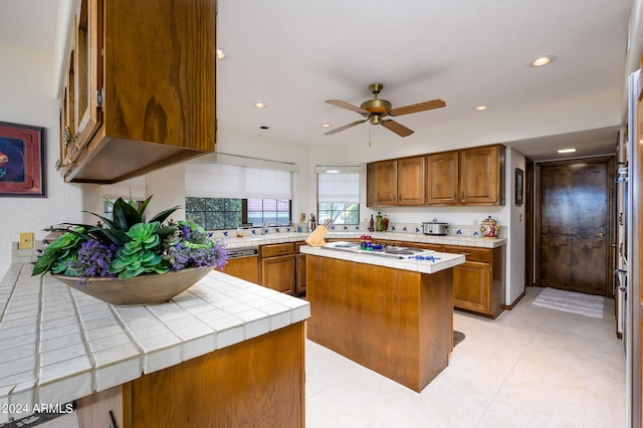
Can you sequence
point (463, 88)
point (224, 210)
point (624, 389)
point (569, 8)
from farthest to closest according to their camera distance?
point (224, 210) > point (463, 88) > point (624, 389) > point (569, 8)

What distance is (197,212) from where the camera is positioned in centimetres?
404

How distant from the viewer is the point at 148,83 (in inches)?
31.6

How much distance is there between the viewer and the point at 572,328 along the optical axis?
321 cm

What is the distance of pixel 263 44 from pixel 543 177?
5.00 m

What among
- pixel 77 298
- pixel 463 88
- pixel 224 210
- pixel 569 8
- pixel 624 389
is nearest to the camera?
pixel 77 298

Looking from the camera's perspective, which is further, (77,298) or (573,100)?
(573,100)

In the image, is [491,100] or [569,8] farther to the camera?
[491,100]

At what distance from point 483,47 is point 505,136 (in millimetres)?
1835

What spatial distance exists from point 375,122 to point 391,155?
7.05 ft

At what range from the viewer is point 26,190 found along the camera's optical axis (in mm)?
2047

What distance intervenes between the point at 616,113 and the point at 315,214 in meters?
3.98

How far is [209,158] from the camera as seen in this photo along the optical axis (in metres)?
3.91

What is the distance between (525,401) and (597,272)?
3.67m

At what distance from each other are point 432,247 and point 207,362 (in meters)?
3.59

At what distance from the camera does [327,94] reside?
9.80 feet

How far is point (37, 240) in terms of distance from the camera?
2.09 meters

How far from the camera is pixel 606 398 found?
6.71 feet

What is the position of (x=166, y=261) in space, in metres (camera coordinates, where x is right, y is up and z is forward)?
(-0.52, -0.16, 0.97)

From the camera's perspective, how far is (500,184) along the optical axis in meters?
3.74

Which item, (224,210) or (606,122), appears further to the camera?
(224,210)

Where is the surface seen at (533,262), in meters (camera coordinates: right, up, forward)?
(3.60, -0.82, 4.93)

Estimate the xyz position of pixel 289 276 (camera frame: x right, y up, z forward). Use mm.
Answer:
(-459, -912, 4230)
